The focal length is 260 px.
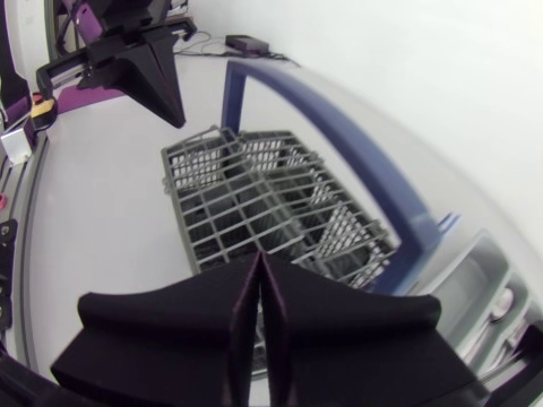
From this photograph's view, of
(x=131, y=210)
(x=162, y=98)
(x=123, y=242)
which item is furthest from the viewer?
(x=131, y=210)

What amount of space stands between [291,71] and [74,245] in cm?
87.6

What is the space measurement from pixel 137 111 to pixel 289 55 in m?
0.742

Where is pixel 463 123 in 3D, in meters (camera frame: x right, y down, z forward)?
(0.495, -0.196, 0.503)

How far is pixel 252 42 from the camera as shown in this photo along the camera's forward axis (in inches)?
38.27

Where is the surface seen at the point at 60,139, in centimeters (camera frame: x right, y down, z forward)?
(-46.6, -13.5, 41.4)

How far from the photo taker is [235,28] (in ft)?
4.148

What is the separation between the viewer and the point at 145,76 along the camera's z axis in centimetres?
16.1

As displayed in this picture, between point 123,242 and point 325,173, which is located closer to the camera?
point 325,173

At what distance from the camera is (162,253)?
0.939 ft

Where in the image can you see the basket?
(257, 215)

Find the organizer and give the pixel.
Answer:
[477,296]

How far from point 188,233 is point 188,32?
0.657 feet

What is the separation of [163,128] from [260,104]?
0.829 ft

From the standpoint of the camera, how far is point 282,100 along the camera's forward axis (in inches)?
25.58

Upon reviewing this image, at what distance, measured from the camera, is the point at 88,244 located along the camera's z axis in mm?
271

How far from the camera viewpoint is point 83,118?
0.483 meters

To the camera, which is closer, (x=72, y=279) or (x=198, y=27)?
(x=72, y=279)

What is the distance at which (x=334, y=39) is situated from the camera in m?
0.752
